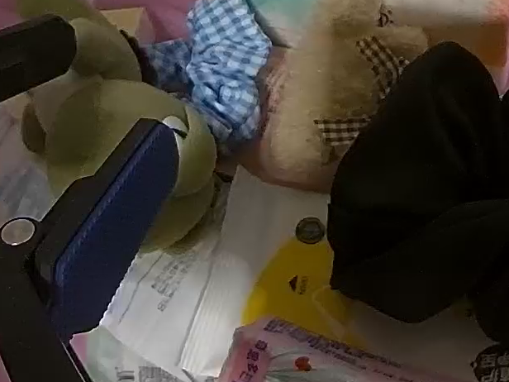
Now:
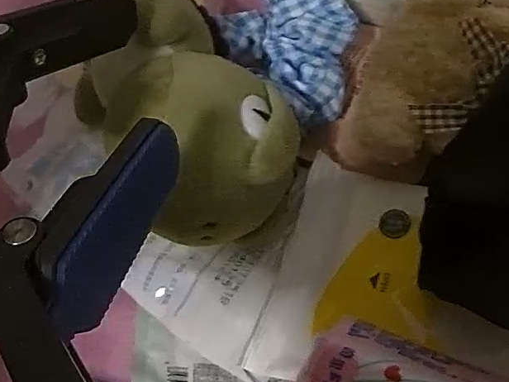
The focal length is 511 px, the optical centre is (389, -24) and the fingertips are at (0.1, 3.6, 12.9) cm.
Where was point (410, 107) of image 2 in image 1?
[316, 122]
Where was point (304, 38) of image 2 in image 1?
[221, 62]
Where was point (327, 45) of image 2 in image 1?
[242, 68]
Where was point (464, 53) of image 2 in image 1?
[365, 70]
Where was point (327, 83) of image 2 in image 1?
[243, 104]
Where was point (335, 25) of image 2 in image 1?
[249, 49]
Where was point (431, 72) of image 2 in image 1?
[336, 90]
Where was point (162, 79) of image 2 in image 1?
[94, 105]
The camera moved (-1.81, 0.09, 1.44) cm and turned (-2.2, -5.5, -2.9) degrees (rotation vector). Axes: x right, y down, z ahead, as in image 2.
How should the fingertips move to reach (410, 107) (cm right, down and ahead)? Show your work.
Same point in image 1: (316, 122)
Lens distortion: small
With the camera's turn undone = (316, 122) rotated by (2.2, 5.5, 2.9) degrees = (359, 97)
Shift in x = 359 - 410 = -51 px
Pixels from centre = 359 - 389 = -30 px
Depth = (focal length * move right - pixels from centre * move ahead) / shift = (511 * (-1.81) - (-30) * 1.44) / (-51) = (-924.91 - (-43.2)) / (-51) = -881.71 / (-51) = 17.3 cm
Right of the camera = (x - centre x) * depth / focal length = (410 - 389) * 17.3 / 511 = 0.7 cm
Down from the camera = (y - centre y) * depth / focal length = (107 - (-24)) * 17.3 / 511 = 4.4 cm
Offset = (right, down, depth) - fingertips = (0.7, 4.4, 17.3) - (0.1, 3.6, 12.9) = (0.6, 0.8, 4.4) cm
Would the fingertips close on that exact spot? no
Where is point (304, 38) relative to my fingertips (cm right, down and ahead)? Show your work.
Same point in image 1: (221, 62)
Lens distortion: too large to triangulate
Depth by eye ≈ 18.8 cm
Right of the camera = (x - centre x) * depth / focal length = (304 - 389) * 18.8 / 511 = -3.1 cm
Down from the camera = (y - centre y) * depth / focal length = (38 - (-24)) * 18.8 / 511 = 2.3 cm
Offset = (right, down, depth) - fingertips = (-3.1, 2.3, 18.8) - (0.1, 3.6, 12.9) = (-3.2, -1.3, 5.9) cm
Would the fingertips close on that exact spot? no
